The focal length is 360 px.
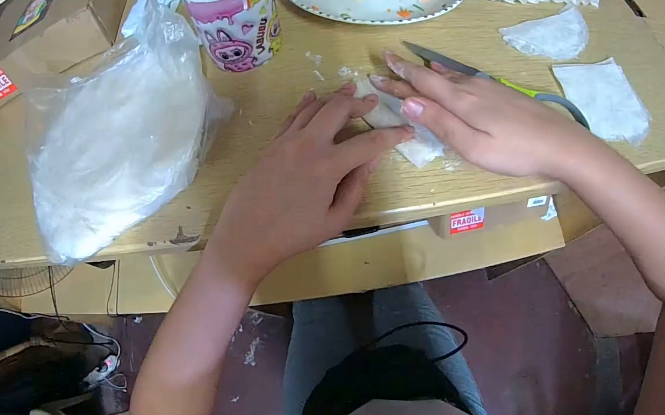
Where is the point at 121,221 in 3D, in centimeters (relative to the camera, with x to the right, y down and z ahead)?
(-17.9, 1.3, 27.0)

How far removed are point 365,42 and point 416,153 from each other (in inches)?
5.43

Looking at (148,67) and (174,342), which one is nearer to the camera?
(174,342)

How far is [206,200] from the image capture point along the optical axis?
0.950 ft

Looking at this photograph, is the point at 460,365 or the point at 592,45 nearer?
the point at 592,45

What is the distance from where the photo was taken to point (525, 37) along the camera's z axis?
12.83 inches

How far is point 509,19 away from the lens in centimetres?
34.0

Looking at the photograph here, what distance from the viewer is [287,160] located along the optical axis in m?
0.240

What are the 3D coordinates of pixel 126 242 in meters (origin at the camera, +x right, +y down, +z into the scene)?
(-0.178, 0.032, 0.276)

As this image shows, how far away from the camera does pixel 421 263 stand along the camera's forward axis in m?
0.731

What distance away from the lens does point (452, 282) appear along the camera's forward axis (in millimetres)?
1285

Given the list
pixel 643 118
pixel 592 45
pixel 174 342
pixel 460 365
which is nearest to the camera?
pixel 174 342

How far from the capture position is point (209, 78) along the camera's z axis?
13.03 inches

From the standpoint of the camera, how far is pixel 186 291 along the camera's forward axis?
255mm

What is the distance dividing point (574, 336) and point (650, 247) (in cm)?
123.6

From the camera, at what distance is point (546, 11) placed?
343 mm

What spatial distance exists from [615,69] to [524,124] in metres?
0.243

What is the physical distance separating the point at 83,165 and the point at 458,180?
0.338 meters

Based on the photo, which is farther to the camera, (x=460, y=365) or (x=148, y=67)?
(x=460, y=365)

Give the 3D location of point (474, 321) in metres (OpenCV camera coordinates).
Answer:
(0.520, 0.429, 1.223)

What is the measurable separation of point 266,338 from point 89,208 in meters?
1.078

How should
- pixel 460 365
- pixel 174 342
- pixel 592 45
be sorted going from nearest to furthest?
pixel 174 342, pixel 592 45, pixel 460 365

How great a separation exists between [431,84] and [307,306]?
592 mm
